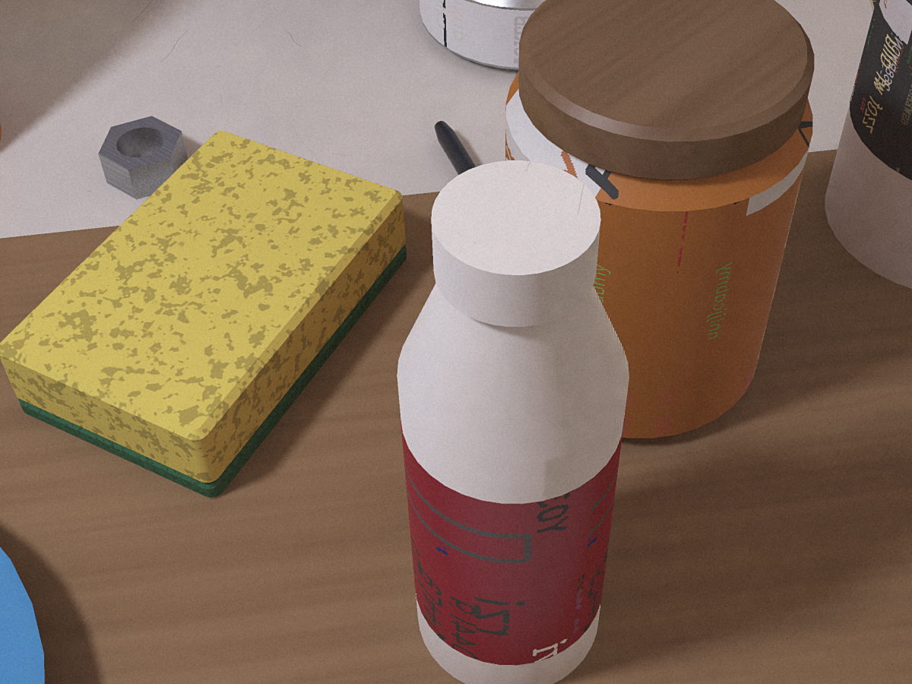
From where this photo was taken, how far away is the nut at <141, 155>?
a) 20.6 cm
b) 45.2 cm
b
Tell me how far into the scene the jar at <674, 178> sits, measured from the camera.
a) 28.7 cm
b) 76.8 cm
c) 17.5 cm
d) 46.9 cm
a
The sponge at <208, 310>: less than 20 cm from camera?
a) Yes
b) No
b
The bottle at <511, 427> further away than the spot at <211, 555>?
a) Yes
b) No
b
